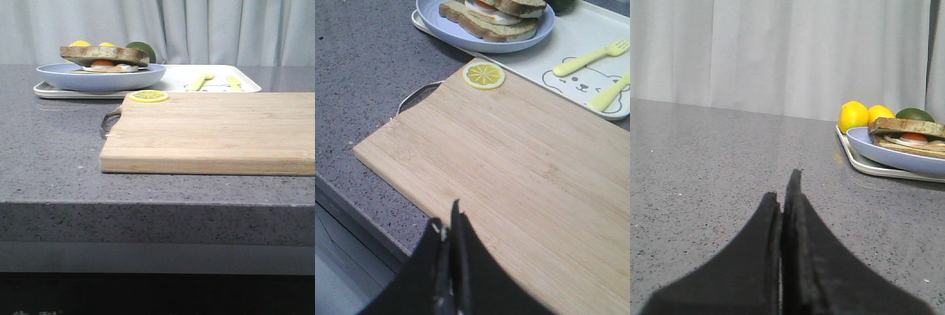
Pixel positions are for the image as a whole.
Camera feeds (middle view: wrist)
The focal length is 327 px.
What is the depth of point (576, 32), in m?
0.56
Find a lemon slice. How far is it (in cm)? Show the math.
Location: (482, 74)
Edges: (463, 75), (505, 75)
Size in the image = 505 − 463 = 42 px
Real size ≈ 5.8 cm
Distance = focal length × real size ÷ size in the image = 327 × 5.8 ÷ 42 = 45.2 cm
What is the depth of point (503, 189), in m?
0.34
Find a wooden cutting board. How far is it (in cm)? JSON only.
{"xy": [525, 179], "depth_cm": 35.0}
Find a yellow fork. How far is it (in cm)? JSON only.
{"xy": [591, 57], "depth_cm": 50.0}
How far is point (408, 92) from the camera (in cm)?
45.6
